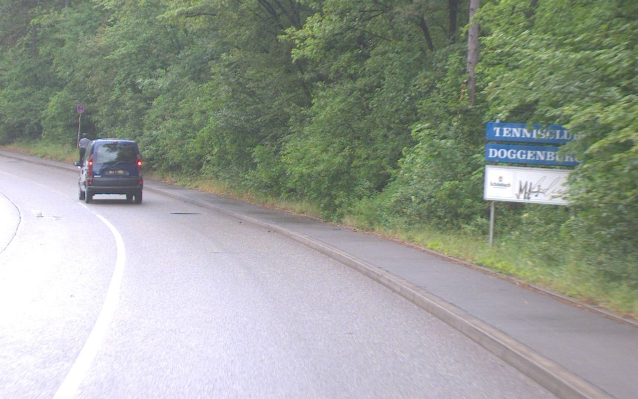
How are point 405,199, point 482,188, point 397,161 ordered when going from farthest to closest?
point 397,161 > point 405,199 > point 482,188

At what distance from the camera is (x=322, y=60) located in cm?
4331

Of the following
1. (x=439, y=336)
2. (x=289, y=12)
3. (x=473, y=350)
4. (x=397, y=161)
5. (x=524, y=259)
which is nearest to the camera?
(x=473, y=350)

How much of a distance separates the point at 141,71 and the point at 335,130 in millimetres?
33817

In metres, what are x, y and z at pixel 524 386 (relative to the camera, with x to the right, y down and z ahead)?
(1.44, 1.31, 11.98)

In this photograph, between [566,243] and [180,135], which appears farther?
[180,135]

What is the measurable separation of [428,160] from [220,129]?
20.2 m

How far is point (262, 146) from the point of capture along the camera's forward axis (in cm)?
5008

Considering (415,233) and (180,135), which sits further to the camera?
(180,135)

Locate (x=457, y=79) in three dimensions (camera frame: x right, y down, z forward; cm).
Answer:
(266, -227, 3254)

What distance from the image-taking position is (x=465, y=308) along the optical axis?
1673 centimetres

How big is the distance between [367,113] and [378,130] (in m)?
1.01

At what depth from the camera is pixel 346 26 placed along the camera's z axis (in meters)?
35.9

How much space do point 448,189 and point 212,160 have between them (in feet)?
94.5

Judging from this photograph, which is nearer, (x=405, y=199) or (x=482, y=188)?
(x=482, y=188)

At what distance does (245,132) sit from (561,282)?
103ft

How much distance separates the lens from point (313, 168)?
37.0 meters

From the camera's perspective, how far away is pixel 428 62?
33.6m

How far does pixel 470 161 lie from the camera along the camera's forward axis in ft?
96.7

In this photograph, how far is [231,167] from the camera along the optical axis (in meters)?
56.9

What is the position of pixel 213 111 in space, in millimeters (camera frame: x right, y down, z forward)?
(-3552, -2930, 56985)

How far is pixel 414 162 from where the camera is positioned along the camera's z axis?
104 feet

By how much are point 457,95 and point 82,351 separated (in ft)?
63.2
